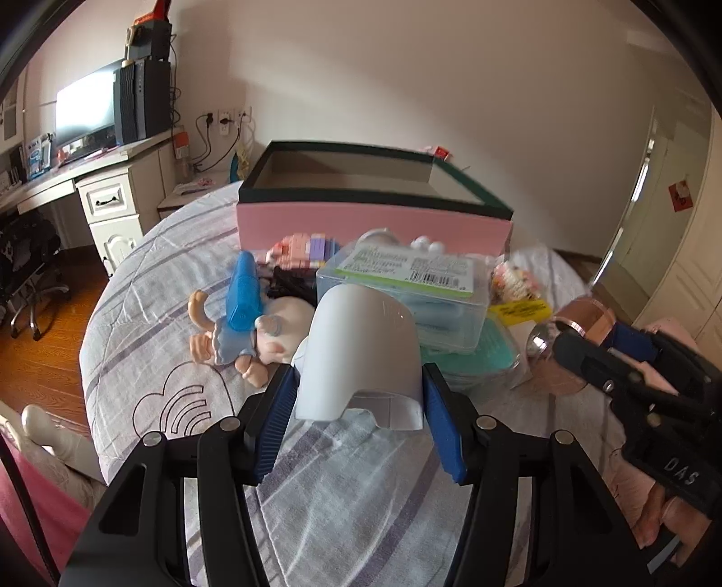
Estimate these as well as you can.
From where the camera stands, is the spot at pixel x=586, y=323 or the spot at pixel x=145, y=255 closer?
the spot at pixel x=586, y=323
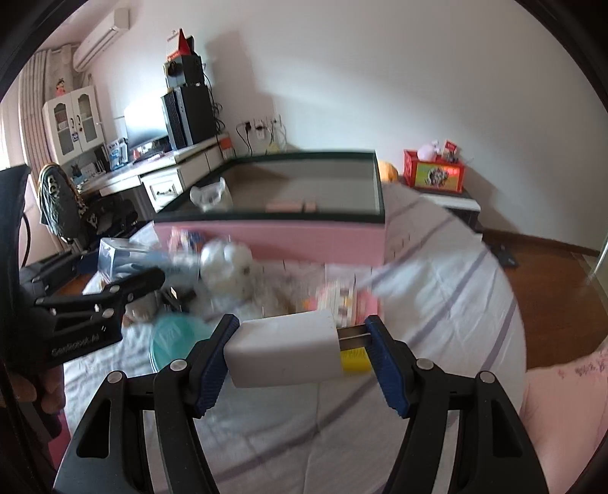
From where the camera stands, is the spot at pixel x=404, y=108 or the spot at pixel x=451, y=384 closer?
the spot at pixel x=451, y=384
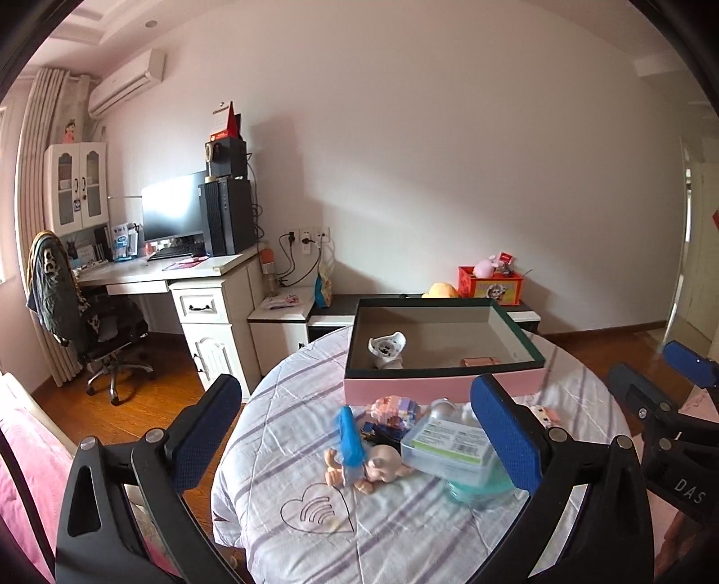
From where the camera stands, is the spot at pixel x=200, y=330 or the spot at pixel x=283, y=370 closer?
the spot at pixel x=283, y=370
